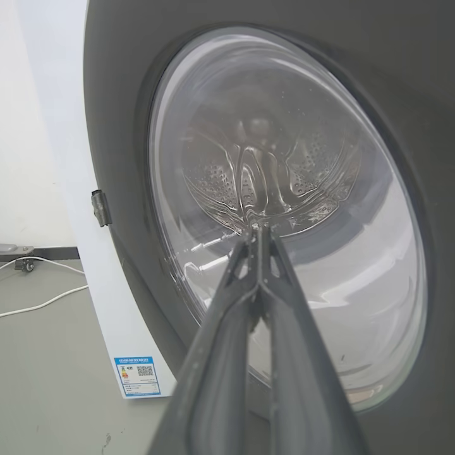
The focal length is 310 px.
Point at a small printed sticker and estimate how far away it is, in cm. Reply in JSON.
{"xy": [134, 367], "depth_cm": 57.4}
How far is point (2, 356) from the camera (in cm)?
74.5
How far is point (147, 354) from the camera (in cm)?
56.1
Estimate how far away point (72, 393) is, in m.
0.66
